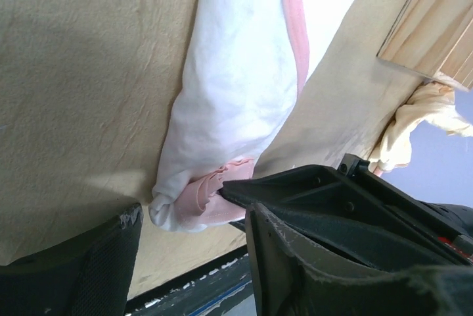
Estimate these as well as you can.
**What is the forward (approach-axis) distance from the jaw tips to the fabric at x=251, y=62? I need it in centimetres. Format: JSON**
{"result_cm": 3.5}

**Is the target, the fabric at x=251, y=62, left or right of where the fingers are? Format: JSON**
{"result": "right"}

